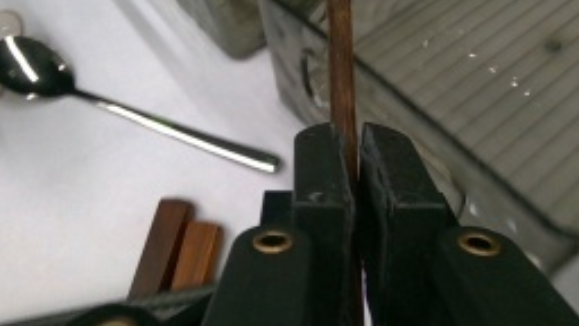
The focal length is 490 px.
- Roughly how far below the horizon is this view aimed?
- ~58°.
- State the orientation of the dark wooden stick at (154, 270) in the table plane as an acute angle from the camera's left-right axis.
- ~80°.
